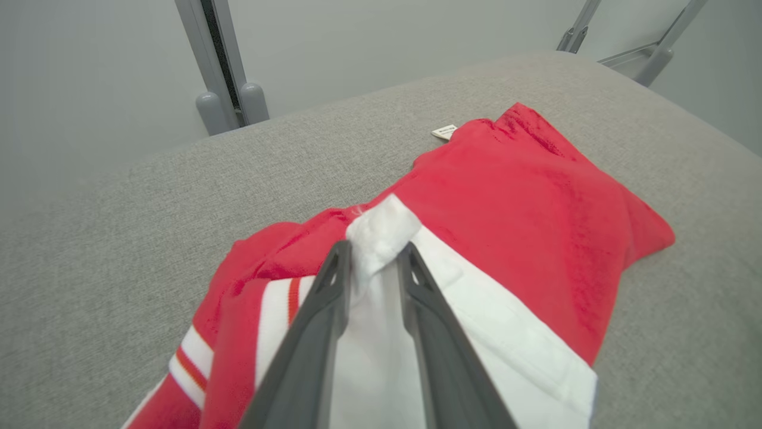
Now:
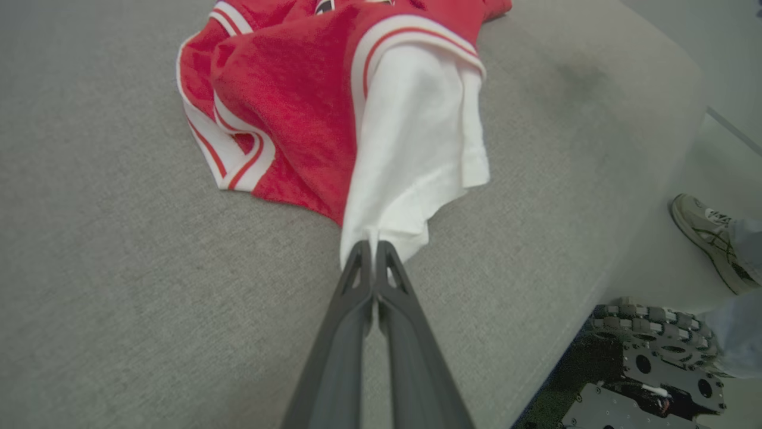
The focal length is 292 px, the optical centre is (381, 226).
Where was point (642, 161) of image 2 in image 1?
out of view
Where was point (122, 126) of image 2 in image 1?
out of view
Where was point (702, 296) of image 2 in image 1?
out of view
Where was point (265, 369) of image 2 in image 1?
out of view
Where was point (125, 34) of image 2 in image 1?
[79, 297]
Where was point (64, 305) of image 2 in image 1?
out of view
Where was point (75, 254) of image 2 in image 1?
out of view
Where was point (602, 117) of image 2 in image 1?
out of view
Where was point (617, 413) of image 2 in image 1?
out of view
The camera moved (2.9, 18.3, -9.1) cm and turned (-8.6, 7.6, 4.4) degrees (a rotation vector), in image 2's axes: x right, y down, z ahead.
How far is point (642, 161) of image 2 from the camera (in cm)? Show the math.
Match in image 1: out of view, so can't triangulate
Estimated depth ≈ 27.0 cm
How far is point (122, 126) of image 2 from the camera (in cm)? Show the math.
Match in image 1: out of view, so can't triangulate
Estimated depth ≈ 17.4 cm
